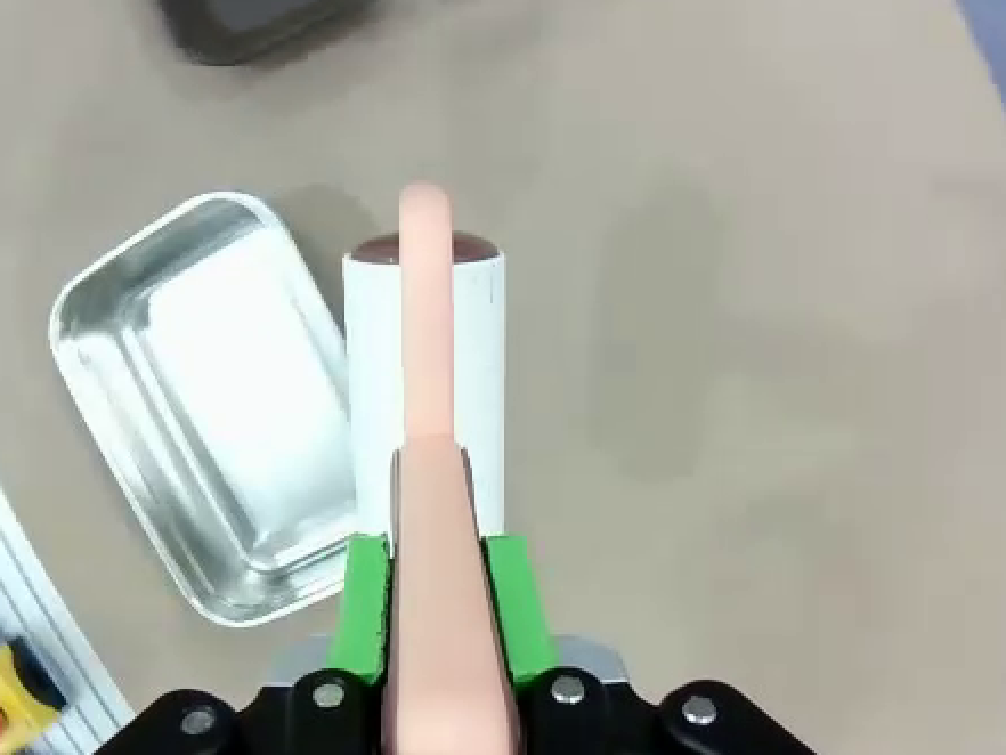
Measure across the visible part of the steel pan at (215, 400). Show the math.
Real size ≈ 18.6 cm
Edge pixels: (137, 232), (328, 595)
Size in pixels = √((328 − 137)² + (595 − 232)²) = 410 px
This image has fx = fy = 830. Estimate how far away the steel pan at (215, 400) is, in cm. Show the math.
Depth = focal length × real size / size in pixels = 830 × 18.6 / 410 = 37.7 cm
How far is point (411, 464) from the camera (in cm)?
17.0
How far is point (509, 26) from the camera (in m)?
0.368
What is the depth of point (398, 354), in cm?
19.8
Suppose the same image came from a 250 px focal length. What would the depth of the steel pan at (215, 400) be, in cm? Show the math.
Depth = focal length × real size / size in pixels = 250 × 18.6 / 410 = 11.3 cm
